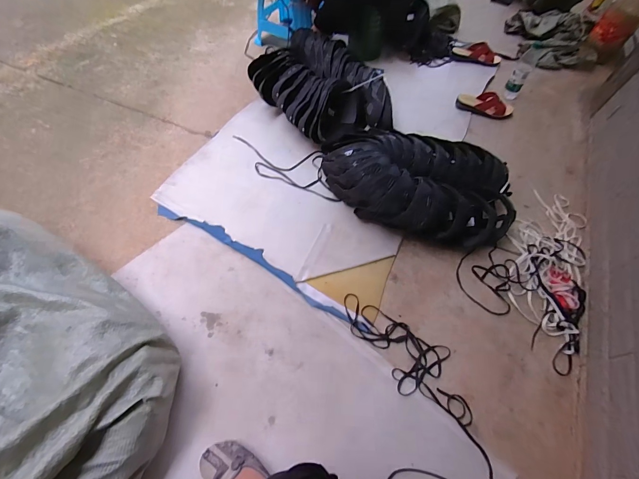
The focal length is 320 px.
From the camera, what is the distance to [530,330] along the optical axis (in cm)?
88.6

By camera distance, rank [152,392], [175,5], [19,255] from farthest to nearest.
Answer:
[175,5]
[19,255]
[152,392]

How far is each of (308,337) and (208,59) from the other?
1377mm

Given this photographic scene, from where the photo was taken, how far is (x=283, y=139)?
118.8 cm

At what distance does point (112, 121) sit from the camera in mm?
1238

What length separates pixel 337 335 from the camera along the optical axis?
2.676 feet

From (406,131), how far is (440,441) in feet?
3.503

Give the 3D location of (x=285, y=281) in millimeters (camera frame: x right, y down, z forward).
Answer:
(-93, 115, 890)

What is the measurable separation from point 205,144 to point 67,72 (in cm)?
83.5

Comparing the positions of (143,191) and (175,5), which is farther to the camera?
(175,5)

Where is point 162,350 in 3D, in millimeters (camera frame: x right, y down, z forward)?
(-331, 233, 683)

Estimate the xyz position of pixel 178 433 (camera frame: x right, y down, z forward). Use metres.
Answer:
(-0.304, 0.419, 0.699)

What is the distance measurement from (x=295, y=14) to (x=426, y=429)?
1.635 metres

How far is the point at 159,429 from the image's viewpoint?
2.022 ft

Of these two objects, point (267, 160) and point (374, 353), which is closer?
point (374, 353)

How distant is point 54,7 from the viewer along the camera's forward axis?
174.8 centimetres

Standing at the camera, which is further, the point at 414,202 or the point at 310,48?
the point at 310,48

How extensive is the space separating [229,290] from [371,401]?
17.60 inches

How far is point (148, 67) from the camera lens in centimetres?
145.2

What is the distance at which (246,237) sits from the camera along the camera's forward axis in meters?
0.991

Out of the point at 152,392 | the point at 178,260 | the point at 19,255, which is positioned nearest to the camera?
the point at 152,392

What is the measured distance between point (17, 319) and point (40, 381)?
0.459 ft

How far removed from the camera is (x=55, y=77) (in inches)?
55.11
